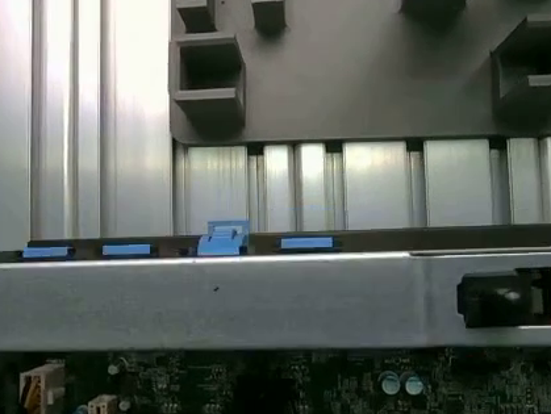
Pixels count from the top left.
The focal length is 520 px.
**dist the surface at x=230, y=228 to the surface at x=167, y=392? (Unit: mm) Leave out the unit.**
137

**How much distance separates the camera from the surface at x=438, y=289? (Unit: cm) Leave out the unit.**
9.2

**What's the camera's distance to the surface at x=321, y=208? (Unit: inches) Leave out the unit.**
10.5

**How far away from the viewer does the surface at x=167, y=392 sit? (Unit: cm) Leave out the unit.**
23.9

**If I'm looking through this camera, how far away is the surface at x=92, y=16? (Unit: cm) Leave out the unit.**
28.6

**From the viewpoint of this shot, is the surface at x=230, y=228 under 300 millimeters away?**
Yes.

